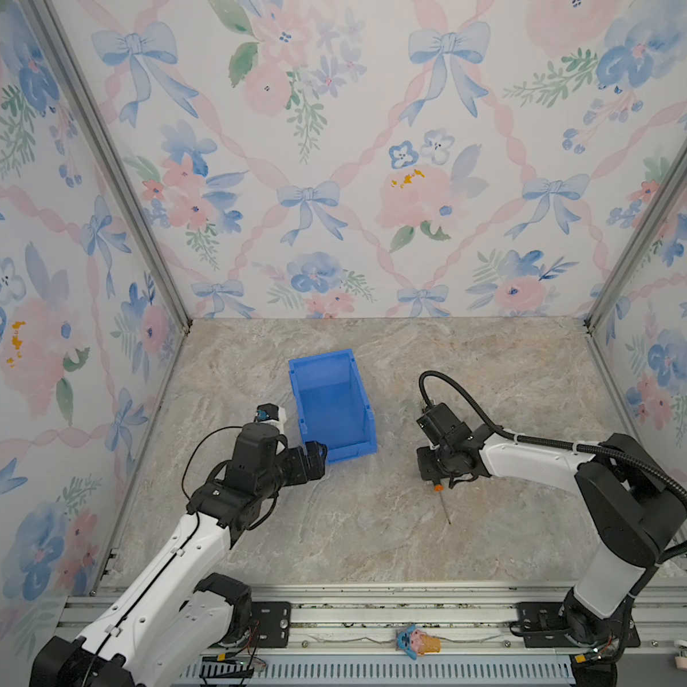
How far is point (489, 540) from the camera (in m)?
0.851
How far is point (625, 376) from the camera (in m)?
1.114
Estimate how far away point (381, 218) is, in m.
1.014
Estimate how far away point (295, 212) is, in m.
1.001
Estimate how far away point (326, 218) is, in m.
1.015
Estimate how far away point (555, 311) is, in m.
1.238
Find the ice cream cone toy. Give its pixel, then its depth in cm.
(415, 643), 71.1 cm
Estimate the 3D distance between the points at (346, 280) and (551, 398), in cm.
60.9
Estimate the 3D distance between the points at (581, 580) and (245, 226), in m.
0.980
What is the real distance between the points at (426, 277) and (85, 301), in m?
0.793
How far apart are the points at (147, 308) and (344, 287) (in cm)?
50.5
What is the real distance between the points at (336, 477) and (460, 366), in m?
0.443
